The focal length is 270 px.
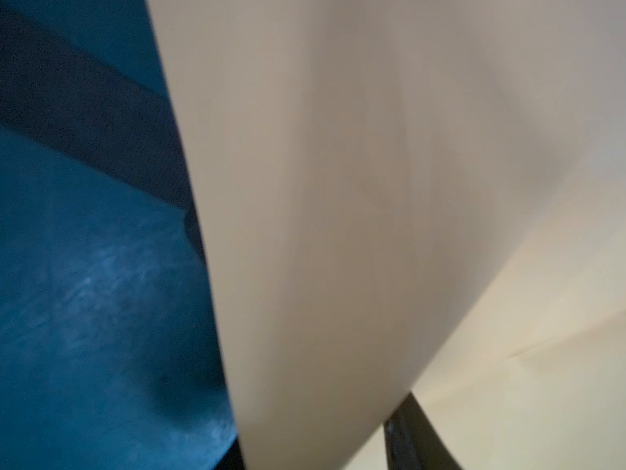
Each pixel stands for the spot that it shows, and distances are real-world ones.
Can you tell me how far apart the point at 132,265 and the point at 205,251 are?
0.066 ft

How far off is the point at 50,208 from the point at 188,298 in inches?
1.62

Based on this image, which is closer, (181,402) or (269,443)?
(269,443)

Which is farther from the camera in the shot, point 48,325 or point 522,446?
point 522,446

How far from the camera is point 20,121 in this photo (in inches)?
2.89

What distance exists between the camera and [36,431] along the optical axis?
8.4cm

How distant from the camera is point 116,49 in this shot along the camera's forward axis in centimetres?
7.6

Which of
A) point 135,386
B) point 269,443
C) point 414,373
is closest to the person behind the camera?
point 269,443

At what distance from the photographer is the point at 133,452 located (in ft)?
0.302

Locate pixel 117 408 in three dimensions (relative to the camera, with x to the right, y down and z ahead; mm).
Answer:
(-59, 50, 89)

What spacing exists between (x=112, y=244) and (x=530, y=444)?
19.9 cm

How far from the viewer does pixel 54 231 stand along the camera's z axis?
0.257 ft

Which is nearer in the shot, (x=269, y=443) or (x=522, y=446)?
(x=269, y=443)

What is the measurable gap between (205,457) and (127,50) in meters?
0.121

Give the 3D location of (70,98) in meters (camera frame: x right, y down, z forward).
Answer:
(-0.063, -0.033, 0.075)

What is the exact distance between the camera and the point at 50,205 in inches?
3.05

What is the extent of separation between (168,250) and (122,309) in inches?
0.80

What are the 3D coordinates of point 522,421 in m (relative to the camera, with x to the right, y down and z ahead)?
(0.103, 0.086, 0.127)

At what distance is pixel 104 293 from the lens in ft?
0.275

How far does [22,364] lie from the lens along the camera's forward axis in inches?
3.19

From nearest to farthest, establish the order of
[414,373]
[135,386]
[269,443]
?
[269,443], [135,386], [414,373]

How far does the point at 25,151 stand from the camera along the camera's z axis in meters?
0.075

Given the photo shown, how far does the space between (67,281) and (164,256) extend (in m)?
0.024
